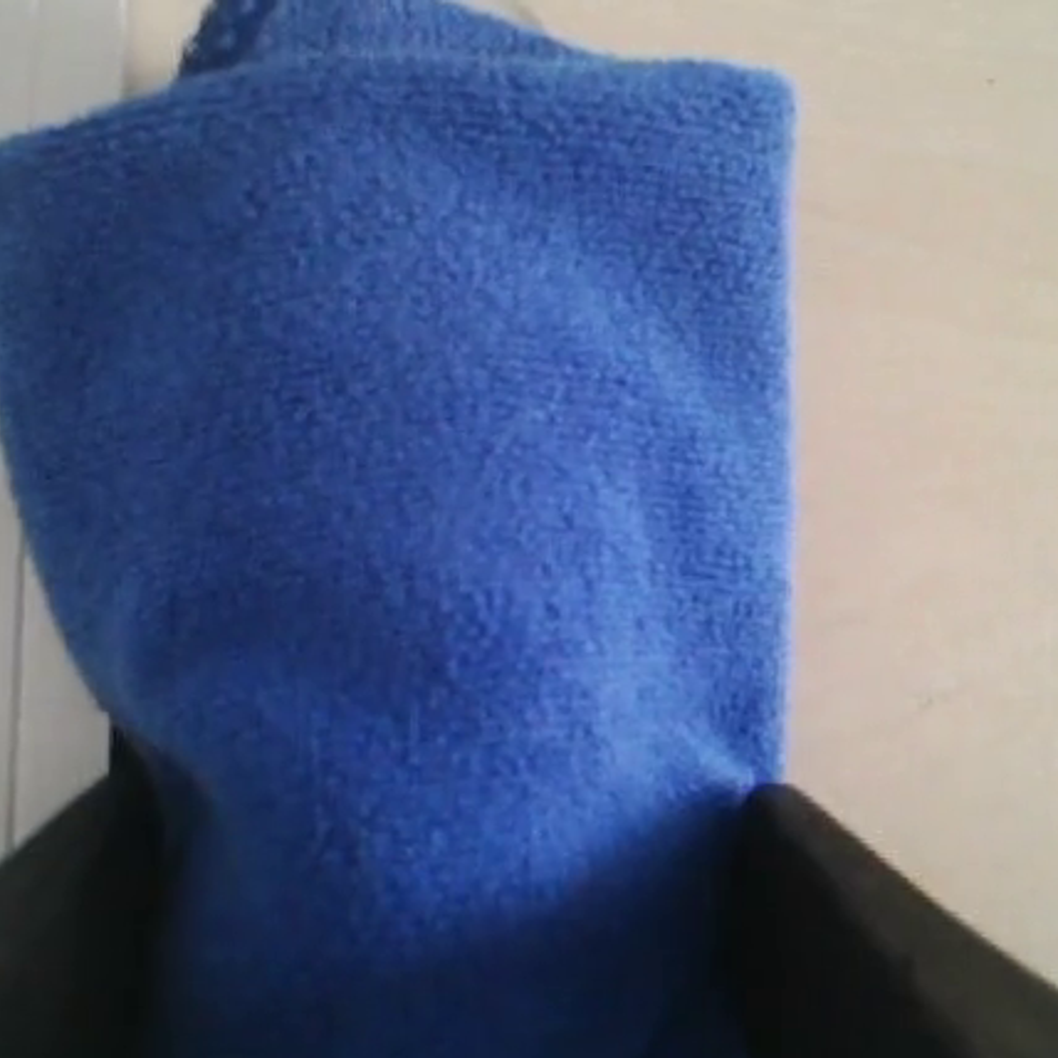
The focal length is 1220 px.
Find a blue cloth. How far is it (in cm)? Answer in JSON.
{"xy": [394, 421], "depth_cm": 10.6}
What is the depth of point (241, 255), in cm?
11.0
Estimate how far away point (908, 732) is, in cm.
15.8
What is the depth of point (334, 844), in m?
0.095
